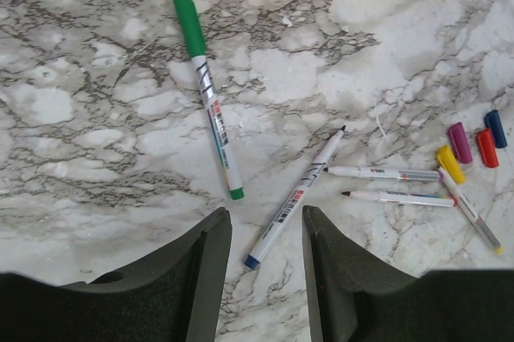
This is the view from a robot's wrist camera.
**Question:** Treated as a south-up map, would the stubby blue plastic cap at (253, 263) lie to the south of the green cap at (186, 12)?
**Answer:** no

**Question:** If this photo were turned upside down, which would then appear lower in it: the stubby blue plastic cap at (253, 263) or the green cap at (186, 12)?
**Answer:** the green cap

